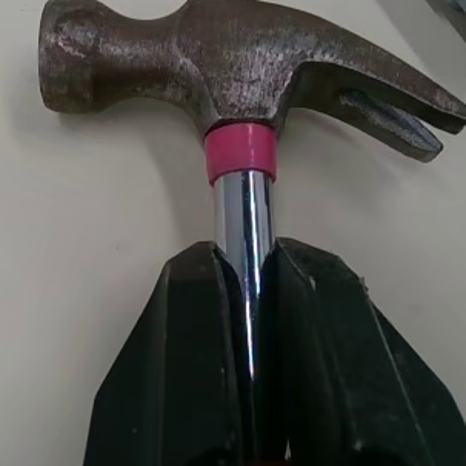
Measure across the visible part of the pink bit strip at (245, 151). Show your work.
True size ≈ 1.2 cm
Opposite edges: (207, 155), (276, 149)
Size in the image = √((276 - 207)² + (155 - 149)²) = 69 px
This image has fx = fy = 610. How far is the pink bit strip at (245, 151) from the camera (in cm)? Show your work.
Distance = focal length × true size / size in the image = 610 × 1.2 / 69 = 10.6 cm
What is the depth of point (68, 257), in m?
0.11
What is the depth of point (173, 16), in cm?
10.8
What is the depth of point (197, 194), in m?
0.12
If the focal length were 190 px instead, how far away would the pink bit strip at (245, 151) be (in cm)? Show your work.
Distance = focal length × true size / size in the image = 190 × 1.2 / 69 = 3.3 cm
